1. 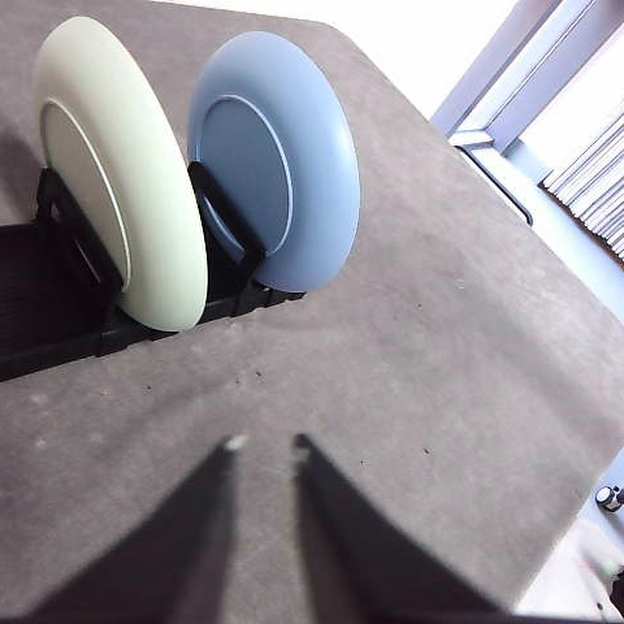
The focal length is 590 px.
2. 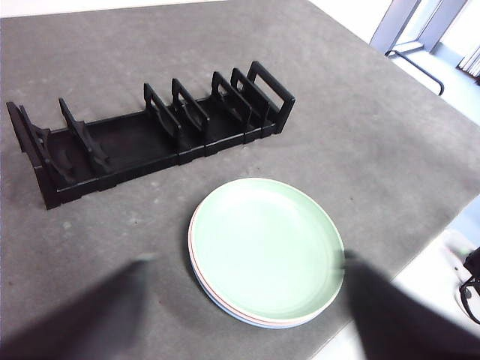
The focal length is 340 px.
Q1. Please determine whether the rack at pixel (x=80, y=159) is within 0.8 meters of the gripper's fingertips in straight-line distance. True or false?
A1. True.

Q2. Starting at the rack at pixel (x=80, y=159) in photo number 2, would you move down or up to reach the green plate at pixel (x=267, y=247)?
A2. down

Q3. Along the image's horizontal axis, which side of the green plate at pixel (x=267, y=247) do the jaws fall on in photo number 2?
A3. left

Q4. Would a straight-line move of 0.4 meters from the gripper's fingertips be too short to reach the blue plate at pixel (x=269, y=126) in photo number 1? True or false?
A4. False.

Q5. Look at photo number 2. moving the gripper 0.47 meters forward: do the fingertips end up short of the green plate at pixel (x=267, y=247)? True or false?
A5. False.

